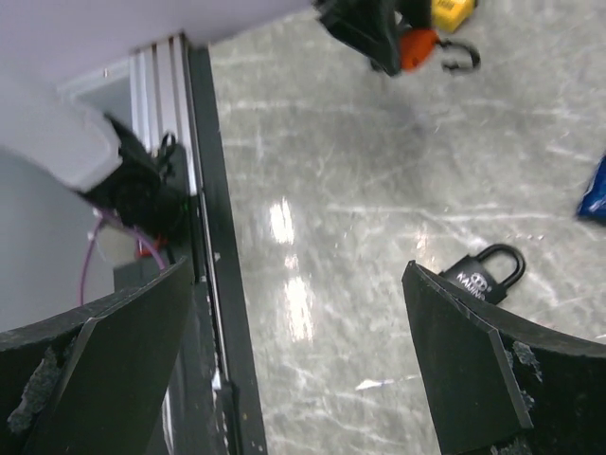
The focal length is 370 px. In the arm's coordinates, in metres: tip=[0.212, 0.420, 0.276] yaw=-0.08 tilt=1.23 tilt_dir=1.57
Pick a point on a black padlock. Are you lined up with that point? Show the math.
Black padlock: pixel (468, 274)
Where the gripper would land, going straight down: (366, 325)
Offset right in the image ≈ 0.102 m
Offset up in the image ≈ 0.042 m
Image right, in the arm's axes = (cos(yaw), sin(yaw)) = (cos(-0.08), sin(-0.08)) = (0.997, -0.080)
Image up, in the arm's axes = (-sin(yaw), cos(yaw)) = (0.080, 0.997)
Move = offset right * image right + offset up * image up = 0.102 * (0.997, -0.080) + 0.042 * (0.080, 0.997) = (0.105, 0.034) m
New position = tip + move = (0.212, 0.420) + (0.105, 0.034) = (0.317, 0.454) m
Length of the move = sqrt(0.105^2 + 0.034^2) = 0.110 m
Lined up (within 0.02 m)? 0.110 >= 0.02, so no
